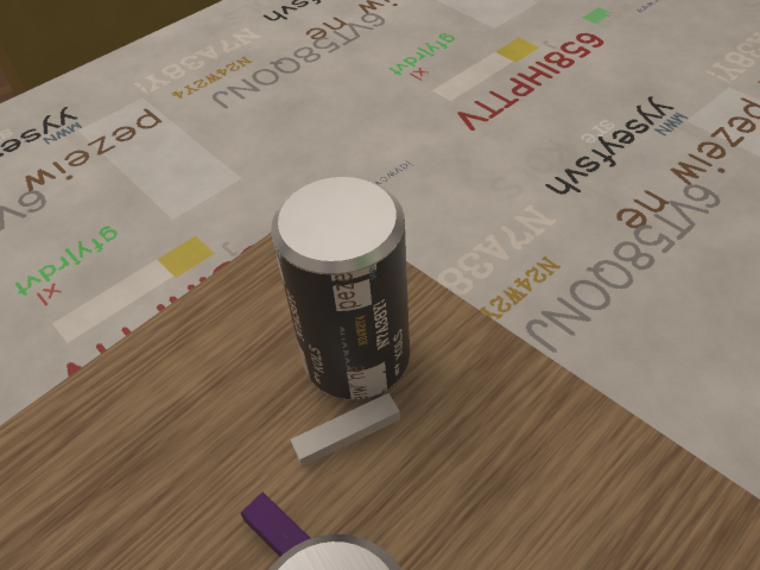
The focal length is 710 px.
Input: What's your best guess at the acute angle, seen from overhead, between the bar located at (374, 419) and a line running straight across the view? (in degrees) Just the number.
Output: 27
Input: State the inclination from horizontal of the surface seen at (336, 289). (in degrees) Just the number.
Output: 90
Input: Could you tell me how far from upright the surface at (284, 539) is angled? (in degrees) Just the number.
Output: 90
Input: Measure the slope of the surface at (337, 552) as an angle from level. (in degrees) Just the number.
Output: 0
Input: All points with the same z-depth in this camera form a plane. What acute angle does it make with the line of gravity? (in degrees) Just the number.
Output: 50
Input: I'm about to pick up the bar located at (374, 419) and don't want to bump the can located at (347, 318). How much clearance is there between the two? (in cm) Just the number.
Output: 0.5
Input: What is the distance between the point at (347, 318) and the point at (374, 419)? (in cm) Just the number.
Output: 7.6
